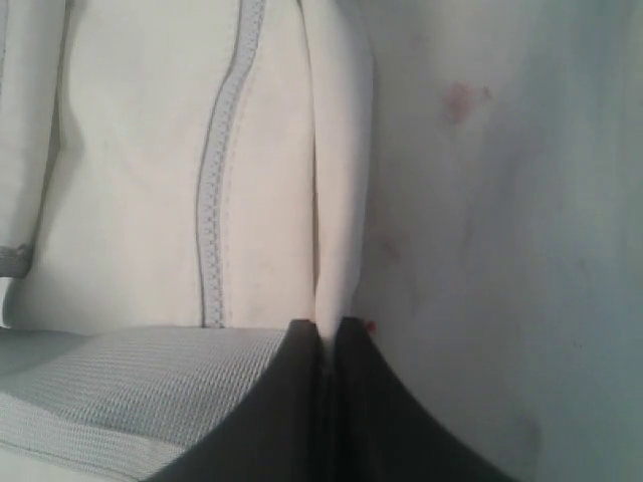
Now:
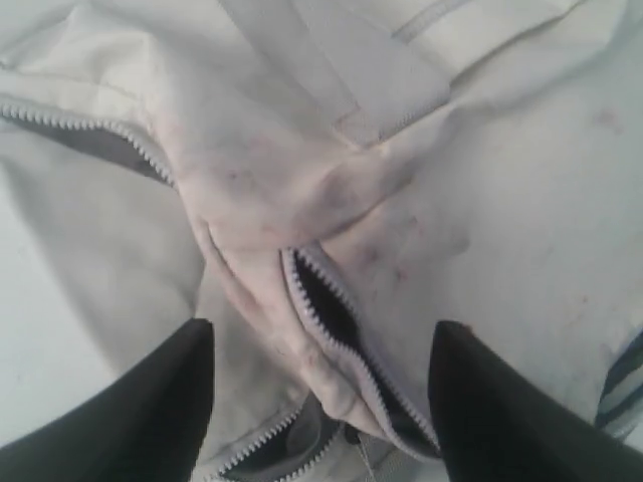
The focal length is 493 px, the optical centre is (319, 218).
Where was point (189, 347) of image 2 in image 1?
on the gripper
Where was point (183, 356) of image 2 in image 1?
on the gripper
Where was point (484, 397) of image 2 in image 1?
on the gripper
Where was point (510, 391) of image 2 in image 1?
on the gripper
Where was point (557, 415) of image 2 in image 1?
on the gripper
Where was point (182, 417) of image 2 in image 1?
on the gripper
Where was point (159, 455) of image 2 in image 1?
on the gripper
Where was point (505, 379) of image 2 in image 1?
on the gripper
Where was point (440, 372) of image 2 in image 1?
on the gripper
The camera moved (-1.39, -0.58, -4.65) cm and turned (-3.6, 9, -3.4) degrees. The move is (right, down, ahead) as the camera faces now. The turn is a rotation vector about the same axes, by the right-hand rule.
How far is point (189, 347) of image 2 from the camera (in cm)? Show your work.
In image 1: it moves with the camera, so can't triangulate
Depth ~ 9.8 cm
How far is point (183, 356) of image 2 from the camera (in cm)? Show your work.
In image 1: it moves with the camera, so can't triangulate
Depth ~ 9.4 cm
